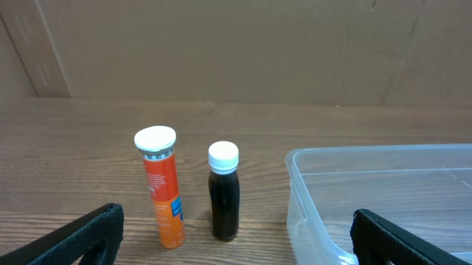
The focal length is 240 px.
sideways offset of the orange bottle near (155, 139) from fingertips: Left by 6.8 cm
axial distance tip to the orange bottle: 10.5 cm
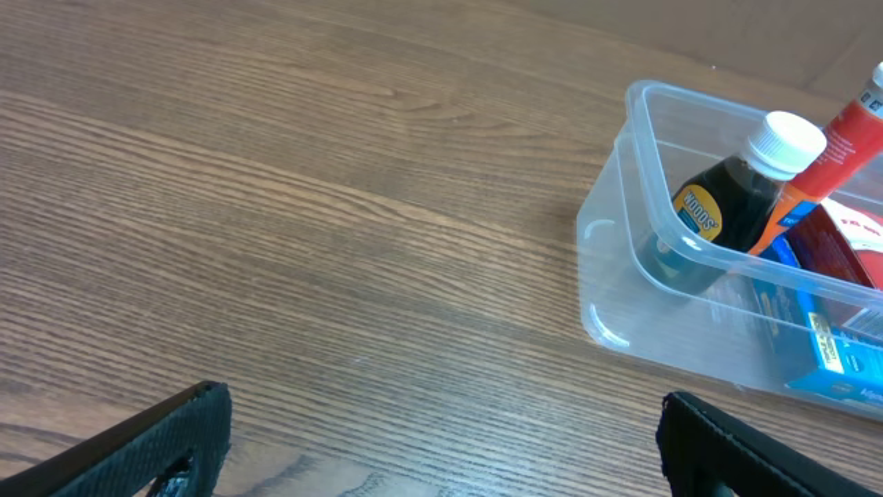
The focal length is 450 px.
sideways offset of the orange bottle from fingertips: Right by 21.0 cm
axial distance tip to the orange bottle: 16.1 cm
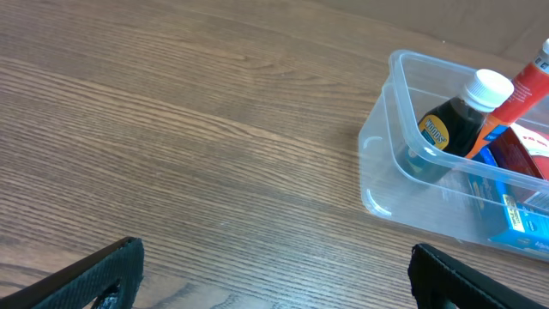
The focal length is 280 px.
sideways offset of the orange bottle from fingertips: Right by 21.0 cm
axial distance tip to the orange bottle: 16.1 cm
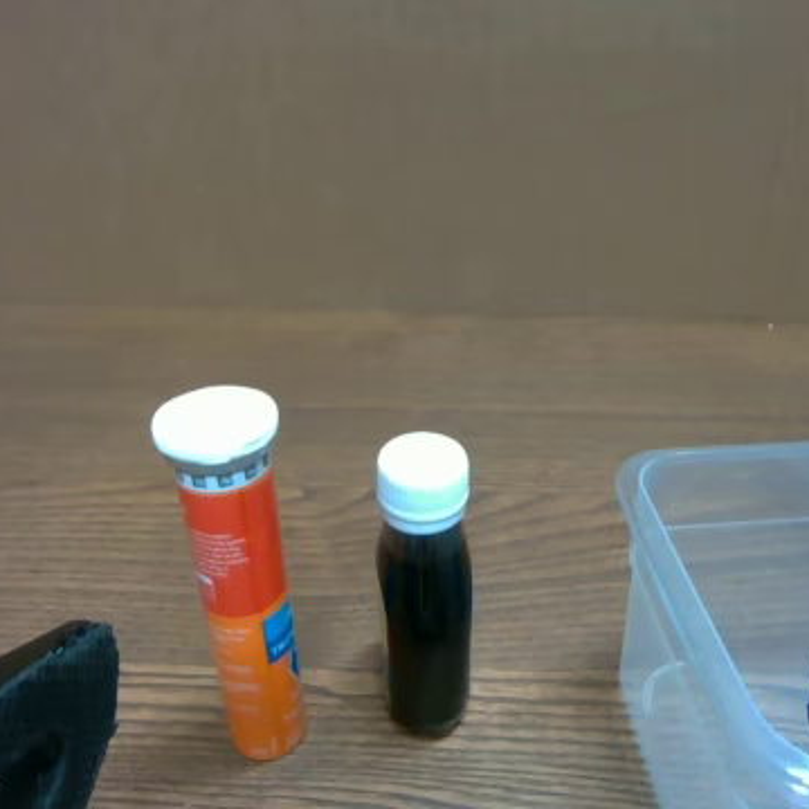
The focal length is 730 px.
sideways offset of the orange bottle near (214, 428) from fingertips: Left by 6.7 cm
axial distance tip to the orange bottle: 10.4 cm
